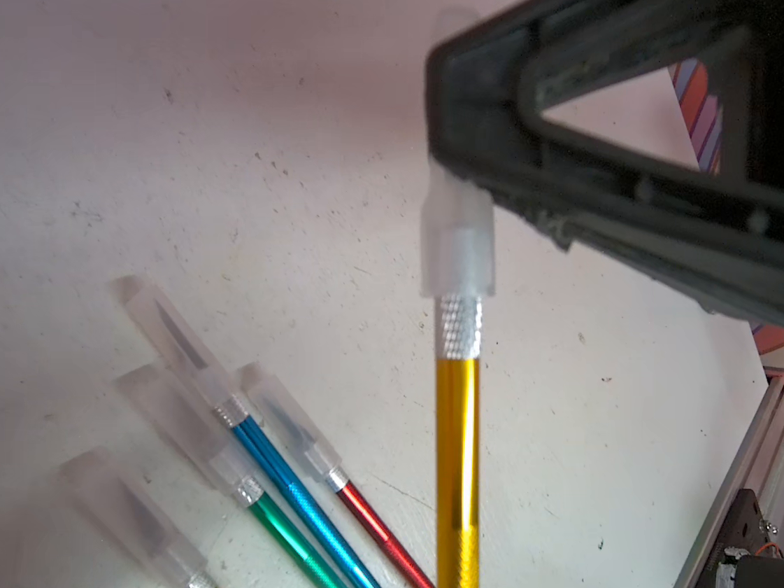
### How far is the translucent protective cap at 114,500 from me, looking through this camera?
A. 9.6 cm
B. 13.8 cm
B.

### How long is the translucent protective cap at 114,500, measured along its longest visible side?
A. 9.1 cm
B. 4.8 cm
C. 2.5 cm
B.

